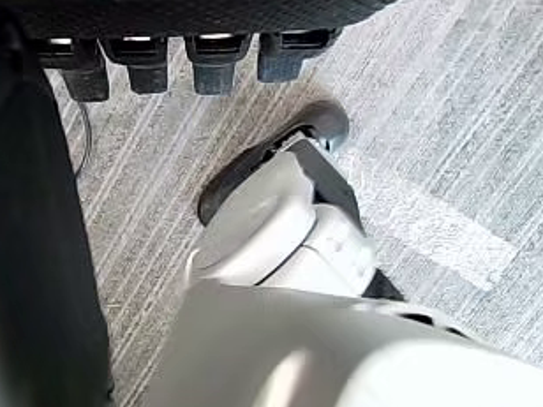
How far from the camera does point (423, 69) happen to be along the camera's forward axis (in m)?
0.597

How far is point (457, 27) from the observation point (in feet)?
1.932

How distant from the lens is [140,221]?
24.20 inches

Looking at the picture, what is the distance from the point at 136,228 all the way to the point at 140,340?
14.5 centimetres

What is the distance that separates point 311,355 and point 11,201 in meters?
0.092

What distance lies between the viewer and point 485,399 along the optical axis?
0.357 ft

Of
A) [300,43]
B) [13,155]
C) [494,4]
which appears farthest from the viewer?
[494,4]

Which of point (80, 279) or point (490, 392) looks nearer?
point (80, 279)

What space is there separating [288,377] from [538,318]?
0.618 metres

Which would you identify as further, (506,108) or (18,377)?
(506,108)

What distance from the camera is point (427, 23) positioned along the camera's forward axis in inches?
23.09

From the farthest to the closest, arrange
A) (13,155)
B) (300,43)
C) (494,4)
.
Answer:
(494,4) → (300,43) → (13,155)

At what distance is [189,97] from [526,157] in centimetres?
36.4

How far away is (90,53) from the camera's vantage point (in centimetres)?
10.5

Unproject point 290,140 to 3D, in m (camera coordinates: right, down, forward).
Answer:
(0.017, -0.066, 0.560)

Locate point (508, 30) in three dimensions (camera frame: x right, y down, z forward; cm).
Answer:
(23.6, -17.7, 59.3)

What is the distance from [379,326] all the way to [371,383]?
0.023 m

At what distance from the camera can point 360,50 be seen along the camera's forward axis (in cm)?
58.9

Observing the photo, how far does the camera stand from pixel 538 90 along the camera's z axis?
0.608 meters

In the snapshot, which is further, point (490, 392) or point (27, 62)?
point (490, 392)

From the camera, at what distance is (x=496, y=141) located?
618 millimetres

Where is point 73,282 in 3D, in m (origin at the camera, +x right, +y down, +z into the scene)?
(-0.024, 0.010, 0.063)

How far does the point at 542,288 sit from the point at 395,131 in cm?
24.0
